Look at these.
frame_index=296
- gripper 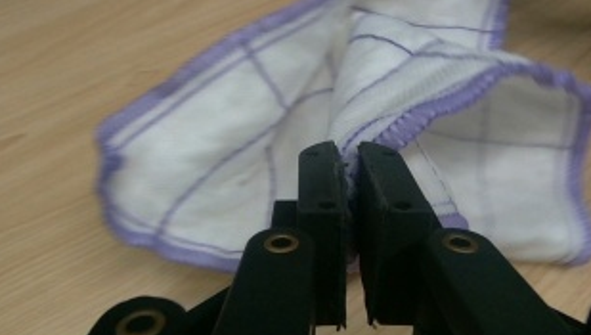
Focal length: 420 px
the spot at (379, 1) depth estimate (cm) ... 23.3
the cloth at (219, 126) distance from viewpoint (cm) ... 20.5
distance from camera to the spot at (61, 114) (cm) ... 24.8
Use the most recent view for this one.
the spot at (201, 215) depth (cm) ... 18.7
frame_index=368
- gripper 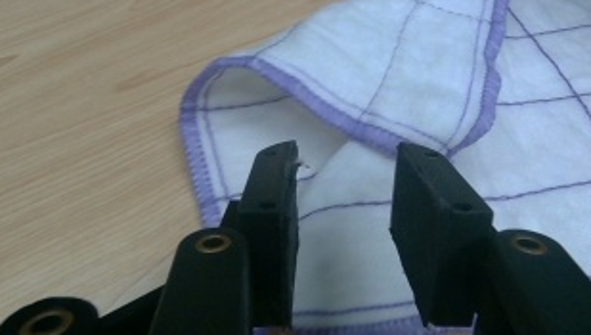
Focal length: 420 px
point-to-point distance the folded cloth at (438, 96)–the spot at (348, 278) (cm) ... 7.5
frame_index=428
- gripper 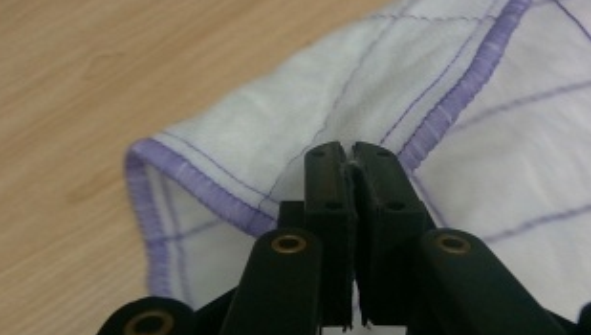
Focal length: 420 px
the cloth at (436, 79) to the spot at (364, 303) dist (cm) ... 10.8
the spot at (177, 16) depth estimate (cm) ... 20.5
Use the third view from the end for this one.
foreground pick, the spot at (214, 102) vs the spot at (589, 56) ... spot at (214, 102)
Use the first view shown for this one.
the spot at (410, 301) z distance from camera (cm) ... 7.9
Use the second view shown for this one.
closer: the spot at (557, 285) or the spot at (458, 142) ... spot at (557, 285)
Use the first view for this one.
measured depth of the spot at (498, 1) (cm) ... 24.2
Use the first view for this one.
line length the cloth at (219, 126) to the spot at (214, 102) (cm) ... 1.5
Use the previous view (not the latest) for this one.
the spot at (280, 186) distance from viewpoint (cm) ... 8.5
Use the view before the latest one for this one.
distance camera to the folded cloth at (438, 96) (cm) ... 15.5
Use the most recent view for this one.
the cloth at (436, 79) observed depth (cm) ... 16.2
